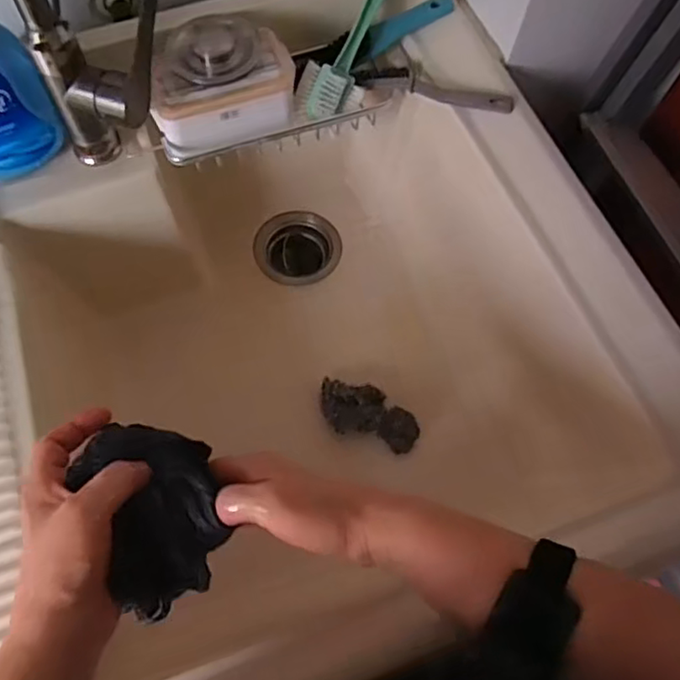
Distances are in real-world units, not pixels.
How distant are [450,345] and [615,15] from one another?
13.78 inches

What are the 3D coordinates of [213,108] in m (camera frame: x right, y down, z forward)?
(-0.116, -0.212, 0.564)

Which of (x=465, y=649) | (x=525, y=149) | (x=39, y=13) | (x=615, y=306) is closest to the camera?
(x=465, y=649)

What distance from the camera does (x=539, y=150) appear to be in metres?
0.562

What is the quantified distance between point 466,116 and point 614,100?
14.4 centimetres

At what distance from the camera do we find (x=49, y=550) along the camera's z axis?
0.328m

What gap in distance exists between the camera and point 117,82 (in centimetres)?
49.4

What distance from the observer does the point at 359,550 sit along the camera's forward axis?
0.364 m

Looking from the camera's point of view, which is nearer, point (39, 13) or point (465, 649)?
point (465, 649)

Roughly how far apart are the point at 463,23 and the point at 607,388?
1.230 feet

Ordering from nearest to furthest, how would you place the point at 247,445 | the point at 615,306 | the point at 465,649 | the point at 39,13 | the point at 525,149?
the point at 465,649
the point at 39,13
the point at 615,306
the point at 525,149
the point at 247,445

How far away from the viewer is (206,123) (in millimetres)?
570

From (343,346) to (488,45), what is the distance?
0.345m

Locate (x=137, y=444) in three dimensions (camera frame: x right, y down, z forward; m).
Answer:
(-0.127, 0.065, 0.387)

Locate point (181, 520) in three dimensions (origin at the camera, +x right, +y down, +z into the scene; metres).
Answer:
(-0.096, 0.109, 0.377)

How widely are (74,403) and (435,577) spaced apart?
0.418 metres

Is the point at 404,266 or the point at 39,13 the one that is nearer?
the point at 39,13

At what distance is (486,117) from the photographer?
0.587 m

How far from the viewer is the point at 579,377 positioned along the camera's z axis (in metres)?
0.546

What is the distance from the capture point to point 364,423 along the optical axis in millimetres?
668

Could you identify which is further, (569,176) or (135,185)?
(135,185)

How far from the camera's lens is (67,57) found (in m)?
0.475

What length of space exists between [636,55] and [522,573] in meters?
0.476
